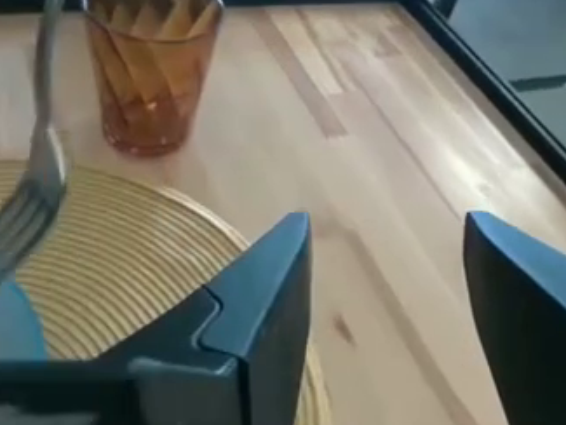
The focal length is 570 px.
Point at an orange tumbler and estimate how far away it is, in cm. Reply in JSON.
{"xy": [148, 63], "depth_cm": 35.7}
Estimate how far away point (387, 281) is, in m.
0.40
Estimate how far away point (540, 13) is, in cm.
285.8
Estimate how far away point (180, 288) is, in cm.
34.8
